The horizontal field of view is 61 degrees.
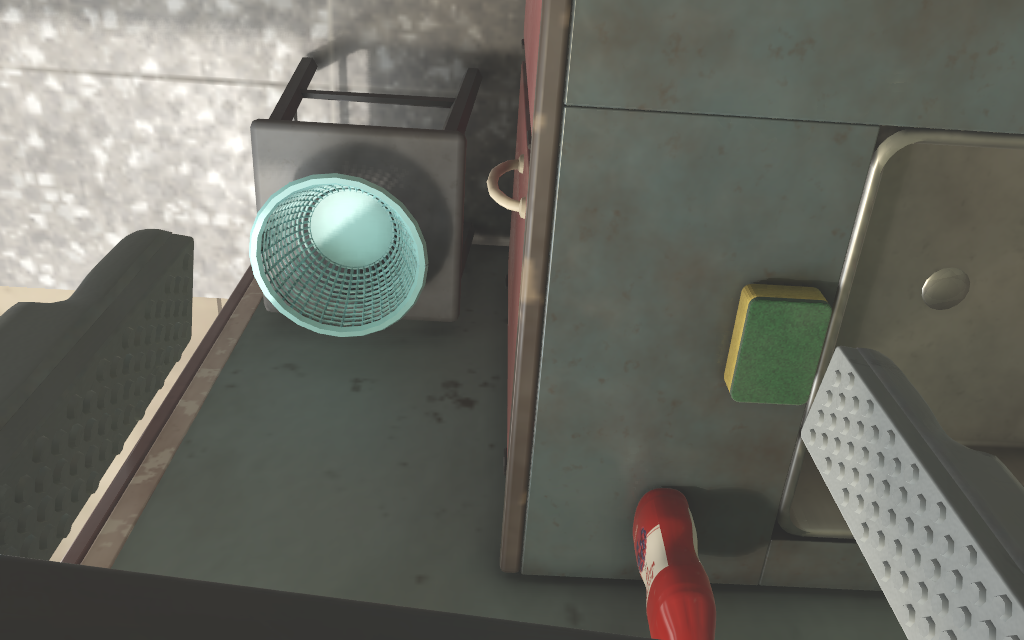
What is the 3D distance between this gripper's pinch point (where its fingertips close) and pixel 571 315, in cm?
56.4

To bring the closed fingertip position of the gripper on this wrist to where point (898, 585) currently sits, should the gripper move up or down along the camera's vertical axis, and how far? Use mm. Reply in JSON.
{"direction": "down", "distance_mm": 34}

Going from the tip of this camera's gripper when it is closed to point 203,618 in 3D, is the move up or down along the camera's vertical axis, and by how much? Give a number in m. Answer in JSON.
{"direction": "down", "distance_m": 0.017}

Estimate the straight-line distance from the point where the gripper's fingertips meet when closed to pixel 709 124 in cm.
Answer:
52.9

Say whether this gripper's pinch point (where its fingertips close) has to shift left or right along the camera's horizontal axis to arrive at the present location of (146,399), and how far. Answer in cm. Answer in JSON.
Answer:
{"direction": "left", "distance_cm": 5.6}

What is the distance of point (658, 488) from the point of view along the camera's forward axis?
2.604ft

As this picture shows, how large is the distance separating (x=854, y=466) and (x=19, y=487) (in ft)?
0.39

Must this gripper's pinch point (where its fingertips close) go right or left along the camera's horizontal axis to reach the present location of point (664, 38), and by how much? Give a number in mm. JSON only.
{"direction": "right", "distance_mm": 106}

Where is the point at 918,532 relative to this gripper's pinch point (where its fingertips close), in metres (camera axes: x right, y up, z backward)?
(0.055, -0.026, 0.033)

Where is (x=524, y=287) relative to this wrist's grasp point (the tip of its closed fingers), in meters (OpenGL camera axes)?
(0.009, 0.030, -0.550)

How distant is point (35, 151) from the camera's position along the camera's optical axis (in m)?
1.50

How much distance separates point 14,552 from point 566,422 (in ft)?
2.24

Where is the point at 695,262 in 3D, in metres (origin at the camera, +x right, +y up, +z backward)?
(0.146, 0.046, -0.692)

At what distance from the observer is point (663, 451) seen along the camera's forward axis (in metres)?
0.78

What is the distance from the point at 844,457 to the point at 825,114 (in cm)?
55.1

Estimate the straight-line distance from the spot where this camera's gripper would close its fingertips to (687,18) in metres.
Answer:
0.52

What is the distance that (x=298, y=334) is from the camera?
125.6 centimetres

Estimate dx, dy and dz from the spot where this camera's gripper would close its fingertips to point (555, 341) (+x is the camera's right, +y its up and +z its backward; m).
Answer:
(0.035, -0.014, -0.573)

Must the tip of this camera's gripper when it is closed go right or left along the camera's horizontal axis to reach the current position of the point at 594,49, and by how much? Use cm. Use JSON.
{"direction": "right", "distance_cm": 5.7}

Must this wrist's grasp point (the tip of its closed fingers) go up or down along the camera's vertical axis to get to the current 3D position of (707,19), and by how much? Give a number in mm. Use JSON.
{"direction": "up", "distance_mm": 213}
